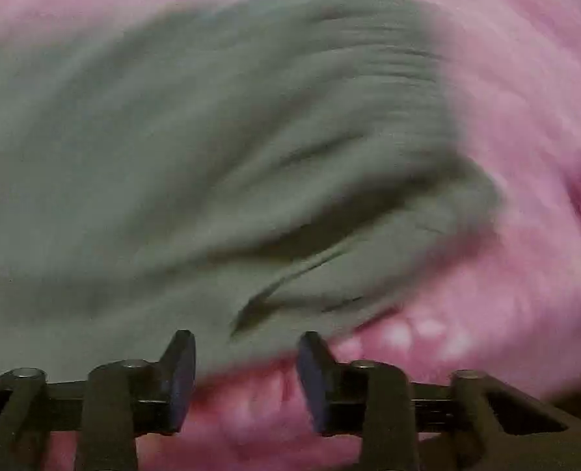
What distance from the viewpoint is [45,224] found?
201 millimetres

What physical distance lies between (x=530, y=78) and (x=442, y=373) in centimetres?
22.4

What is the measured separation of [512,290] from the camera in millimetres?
227

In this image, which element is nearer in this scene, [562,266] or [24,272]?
[24,272]

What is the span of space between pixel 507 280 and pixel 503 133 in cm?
10.1

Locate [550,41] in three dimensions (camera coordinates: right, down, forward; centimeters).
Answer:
(21.8, -15.7, 33.5)

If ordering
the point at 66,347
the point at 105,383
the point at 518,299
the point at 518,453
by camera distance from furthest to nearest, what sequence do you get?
1. the point at 518,299
2. the point at 66,347
3. the point at 105,383
4. the point at 518,453

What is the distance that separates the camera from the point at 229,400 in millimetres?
190

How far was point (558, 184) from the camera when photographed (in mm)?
262

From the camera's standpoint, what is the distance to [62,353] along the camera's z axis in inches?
7.17

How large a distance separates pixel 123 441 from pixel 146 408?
17 mm

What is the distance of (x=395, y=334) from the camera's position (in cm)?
21.0

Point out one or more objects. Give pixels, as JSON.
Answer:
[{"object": "pants", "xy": [86, 167]}]

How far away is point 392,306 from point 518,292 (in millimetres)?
72

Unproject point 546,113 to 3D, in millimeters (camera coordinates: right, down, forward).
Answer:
(174, -81, 287)

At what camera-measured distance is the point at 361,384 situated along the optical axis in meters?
0.09

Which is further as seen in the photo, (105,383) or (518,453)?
(105,383)

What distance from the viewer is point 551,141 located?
10.82 inches
